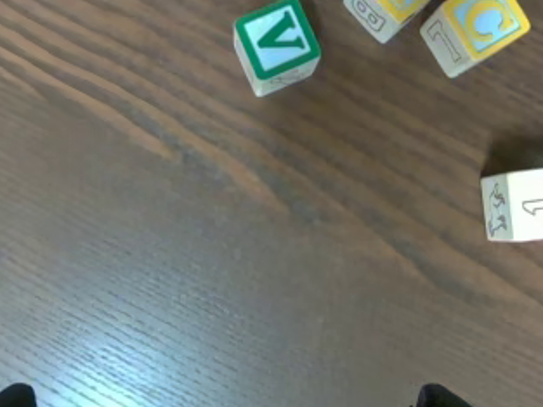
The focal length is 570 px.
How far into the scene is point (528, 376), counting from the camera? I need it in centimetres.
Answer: 28.0 centimetres
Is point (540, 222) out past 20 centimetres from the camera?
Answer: yep
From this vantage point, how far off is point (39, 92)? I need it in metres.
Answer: 0.273 metres
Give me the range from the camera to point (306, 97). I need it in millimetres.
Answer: 280 millimetres
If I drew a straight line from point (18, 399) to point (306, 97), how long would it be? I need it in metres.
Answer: 0.220 metres
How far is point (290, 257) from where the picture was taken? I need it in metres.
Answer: 0.276 metres
